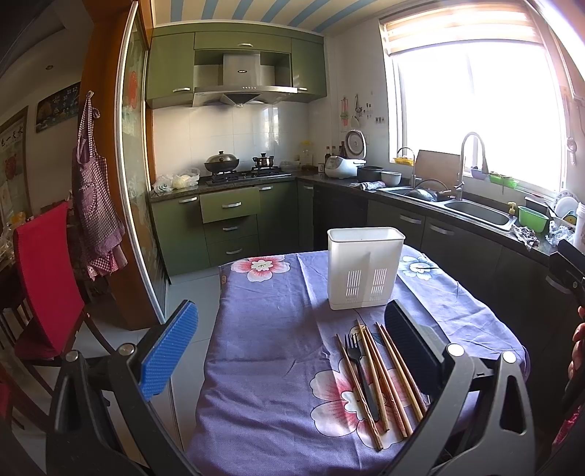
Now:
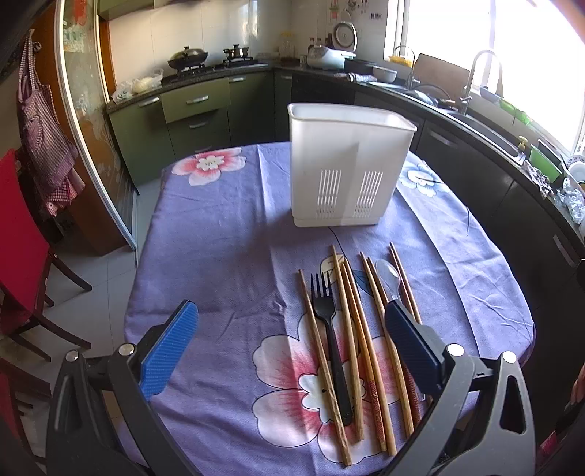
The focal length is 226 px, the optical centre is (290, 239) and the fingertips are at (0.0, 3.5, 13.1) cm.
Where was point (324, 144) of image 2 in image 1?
[350, 255]
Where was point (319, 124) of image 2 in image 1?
[346, 244]
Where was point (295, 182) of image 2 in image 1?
[332, 281]
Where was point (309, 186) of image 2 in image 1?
[341, 282]
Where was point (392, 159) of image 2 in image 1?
[392, 259]
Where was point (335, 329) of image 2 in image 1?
[362, 366]
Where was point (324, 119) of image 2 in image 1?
[349, 241]
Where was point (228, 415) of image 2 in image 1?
[294, 419]
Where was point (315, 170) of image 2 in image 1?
[345, 271]
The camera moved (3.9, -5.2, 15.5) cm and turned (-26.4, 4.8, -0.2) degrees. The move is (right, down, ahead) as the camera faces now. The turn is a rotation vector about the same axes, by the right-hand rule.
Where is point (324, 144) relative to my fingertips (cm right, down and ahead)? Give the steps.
In image 1: (350, 255)
Lens distortion: too large to triangulate
Estimated depth ≈ 21.8 cm
Right of the camera ≈ 3.5 cm
Down from the camera ≈ -9.9 cm
From the fingertips = (right, down, depth) - fingertips = (3.5, -9.9, 21.8) - (0.0, 3.5, 13.1) = (3.5, -13.4, 8.7) cm
Is that point where the fingertips would close? no
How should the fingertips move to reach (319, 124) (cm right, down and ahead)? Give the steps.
In image 1: (346, 244)
Lens distortion: too large to triangulate
Estimated depth ≈ 19.9 cm
Right of the camera ≈ 2.8 cm
Down from the camera ≈ -11.3 cm
From the fingertips = (right, down, depth) - fingertips = (2.8, -11.3, 19.9) - (0.0, 3.5, 13.1) = (2.8, -14.8, 6.8) cm
Is that point where the fingertips would close? no
